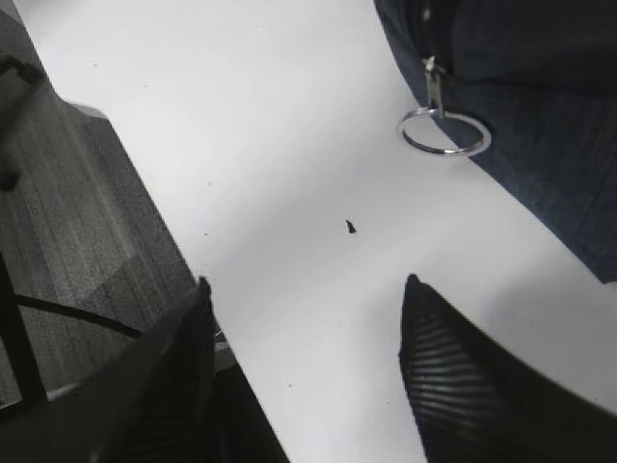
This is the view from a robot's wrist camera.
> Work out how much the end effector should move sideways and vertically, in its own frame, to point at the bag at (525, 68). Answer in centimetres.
right 5 / up 6
